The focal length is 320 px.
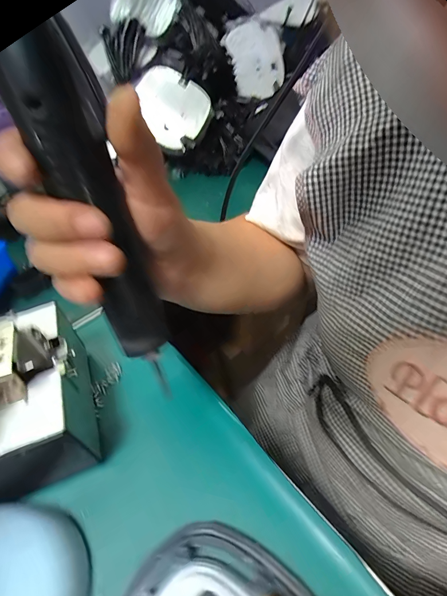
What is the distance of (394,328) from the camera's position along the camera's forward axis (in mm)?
217

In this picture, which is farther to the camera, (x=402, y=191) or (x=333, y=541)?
(x=333, y=541)

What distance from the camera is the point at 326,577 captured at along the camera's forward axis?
0.729 feet

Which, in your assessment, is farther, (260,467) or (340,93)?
(260,467)

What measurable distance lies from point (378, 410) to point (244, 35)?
0.705 meters

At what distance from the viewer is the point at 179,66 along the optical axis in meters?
0.597

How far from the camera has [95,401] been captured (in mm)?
307

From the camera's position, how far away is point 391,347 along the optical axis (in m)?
0.222

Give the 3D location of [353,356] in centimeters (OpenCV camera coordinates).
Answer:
(10.5, 4.7, 25.9)

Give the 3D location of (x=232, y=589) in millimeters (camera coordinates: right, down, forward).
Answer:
(6, 182, 200)

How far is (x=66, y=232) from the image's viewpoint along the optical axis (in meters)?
0.155

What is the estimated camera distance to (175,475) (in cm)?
27.7

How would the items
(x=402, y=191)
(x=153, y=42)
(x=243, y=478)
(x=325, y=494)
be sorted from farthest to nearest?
(x=153, y=42) > (x=325, y=494) > (x=243, y=478) > (x=402, y=191)

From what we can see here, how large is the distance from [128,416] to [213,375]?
54.8cm

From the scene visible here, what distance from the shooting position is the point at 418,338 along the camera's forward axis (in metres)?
0.205

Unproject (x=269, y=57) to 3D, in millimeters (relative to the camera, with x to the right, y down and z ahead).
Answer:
(91, -479, 639)

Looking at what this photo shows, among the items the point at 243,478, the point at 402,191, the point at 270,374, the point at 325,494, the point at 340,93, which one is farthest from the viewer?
the point at 270,374

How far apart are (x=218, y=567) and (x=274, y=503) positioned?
7.0 cm

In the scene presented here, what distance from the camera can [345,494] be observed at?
34.0 cm

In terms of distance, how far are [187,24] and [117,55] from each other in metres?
0.129

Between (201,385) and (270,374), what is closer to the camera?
(201,385)

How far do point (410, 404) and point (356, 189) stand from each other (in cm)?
15.7

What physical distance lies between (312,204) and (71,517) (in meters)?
0.298
